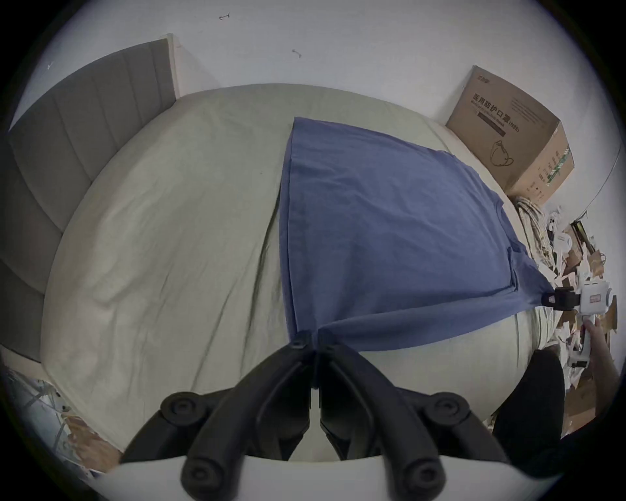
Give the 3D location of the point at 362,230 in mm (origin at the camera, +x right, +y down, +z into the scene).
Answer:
(63, -27, 232)

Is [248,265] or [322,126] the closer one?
[248,265]

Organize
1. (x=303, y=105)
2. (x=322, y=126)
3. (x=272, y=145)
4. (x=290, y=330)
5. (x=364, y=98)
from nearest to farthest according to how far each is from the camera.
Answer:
(x=290, y=330)
(x=272, y=145)
(x=322, y=126)
(x=303, y=105)
(x=364, y=98)

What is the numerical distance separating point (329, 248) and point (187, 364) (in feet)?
0.649

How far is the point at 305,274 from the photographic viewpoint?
193 millimetres

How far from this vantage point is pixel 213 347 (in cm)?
14.5

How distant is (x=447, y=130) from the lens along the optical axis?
70.0cm

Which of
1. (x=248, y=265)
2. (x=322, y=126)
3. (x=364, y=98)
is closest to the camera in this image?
(x=248, y=265)

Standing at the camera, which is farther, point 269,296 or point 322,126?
point 322,126

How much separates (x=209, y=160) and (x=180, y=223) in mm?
143

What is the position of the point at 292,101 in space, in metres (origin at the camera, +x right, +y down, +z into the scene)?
(-0.065, -0.476, 0.462)

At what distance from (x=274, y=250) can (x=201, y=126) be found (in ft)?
1.377

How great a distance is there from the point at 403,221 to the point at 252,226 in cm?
21.3

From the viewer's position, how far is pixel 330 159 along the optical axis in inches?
11.94

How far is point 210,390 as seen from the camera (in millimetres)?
123

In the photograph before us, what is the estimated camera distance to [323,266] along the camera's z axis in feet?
0.655

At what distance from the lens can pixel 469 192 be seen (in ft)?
1.204

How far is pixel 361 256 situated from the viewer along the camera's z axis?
213 mm

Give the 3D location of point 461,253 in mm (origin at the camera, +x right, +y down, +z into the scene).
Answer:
(254, 4, 251)

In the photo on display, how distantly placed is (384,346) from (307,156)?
1.018 ft

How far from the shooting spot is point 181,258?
0.180 metres

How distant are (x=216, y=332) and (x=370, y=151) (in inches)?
16.21

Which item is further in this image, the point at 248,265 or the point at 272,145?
the point at 272,145
